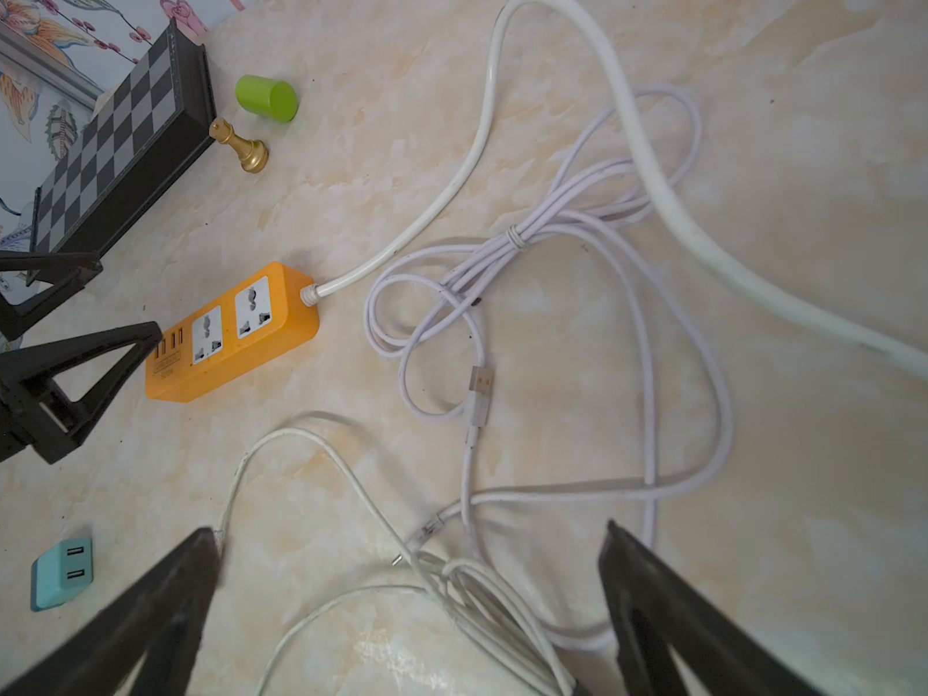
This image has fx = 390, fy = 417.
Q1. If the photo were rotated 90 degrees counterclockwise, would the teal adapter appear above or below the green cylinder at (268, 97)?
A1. below

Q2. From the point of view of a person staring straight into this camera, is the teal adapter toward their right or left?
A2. right

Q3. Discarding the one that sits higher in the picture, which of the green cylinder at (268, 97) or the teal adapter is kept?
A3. the teal adapter

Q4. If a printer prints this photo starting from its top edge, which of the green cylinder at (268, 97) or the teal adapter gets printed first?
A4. the green cylinder

